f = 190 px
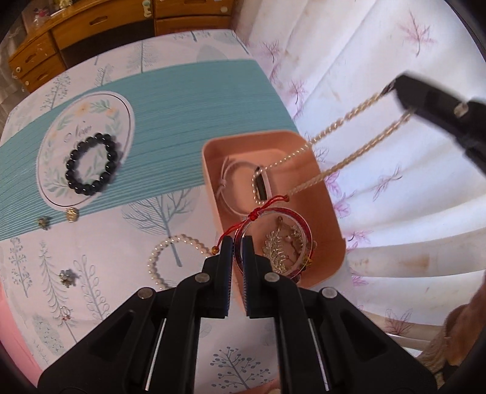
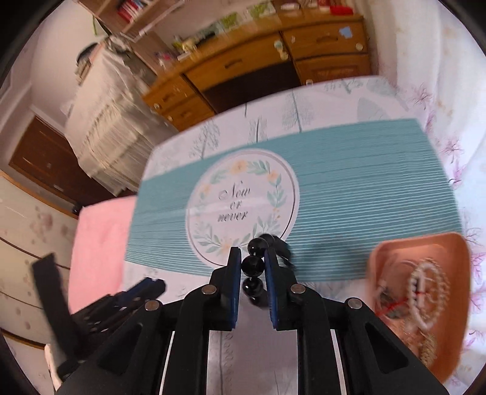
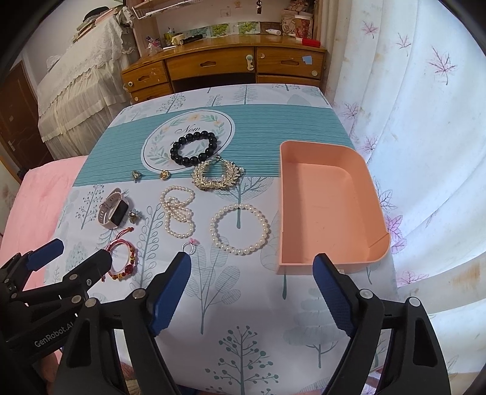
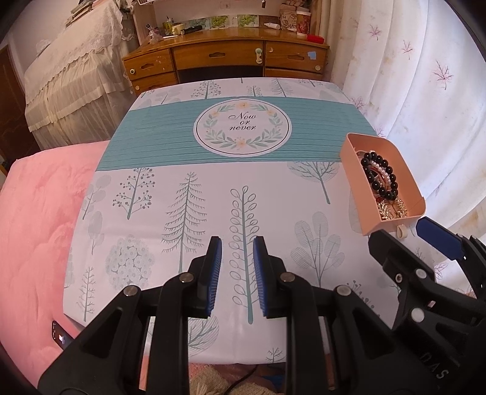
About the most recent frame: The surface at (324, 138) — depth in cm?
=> ~34.0 centimetres.
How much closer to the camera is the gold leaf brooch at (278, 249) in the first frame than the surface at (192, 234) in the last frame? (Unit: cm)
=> 3.6 centimetres.
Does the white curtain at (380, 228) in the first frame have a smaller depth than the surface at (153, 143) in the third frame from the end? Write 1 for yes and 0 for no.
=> 1
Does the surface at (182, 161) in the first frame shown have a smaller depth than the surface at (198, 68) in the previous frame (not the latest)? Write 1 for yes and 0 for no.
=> 1
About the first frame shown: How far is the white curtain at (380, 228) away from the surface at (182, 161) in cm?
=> ~33.7 centimetres.
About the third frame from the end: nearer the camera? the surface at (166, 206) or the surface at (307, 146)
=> The surface at (307, 146).
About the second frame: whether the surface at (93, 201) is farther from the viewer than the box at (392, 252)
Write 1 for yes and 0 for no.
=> 1
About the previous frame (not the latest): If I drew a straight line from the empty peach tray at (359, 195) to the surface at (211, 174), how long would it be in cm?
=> ~22.8 centimetres.
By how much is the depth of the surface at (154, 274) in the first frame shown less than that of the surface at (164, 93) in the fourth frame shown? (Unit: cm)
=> 30.3 centimetres.
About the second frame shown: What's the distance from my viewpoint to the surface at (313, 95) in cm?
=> ~29.6 centimetres.
